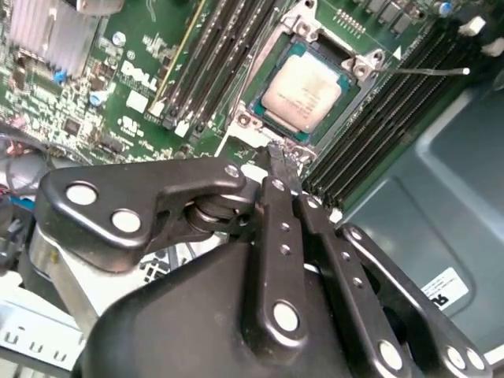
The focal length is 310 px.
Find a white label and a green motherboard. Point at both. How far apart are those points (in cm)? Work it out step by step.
White label: pixel (444, 287), depth ≈ 15.4 cm
Green motherboard: pixel (118, 101), depth ≈ 22.5 cm
Offset in the image plane ≈ 22.3 cm
Depth offset = 22.5 - 15.4 = 7.1 cm
Distance = √(offset in the image plane² + depth offset²) = √(22.3² + 7.1²) = 23.4 cm
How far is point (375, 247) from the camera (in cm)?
11.5
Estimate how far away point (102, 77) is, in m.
0.22
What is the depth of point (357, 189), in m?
0.25
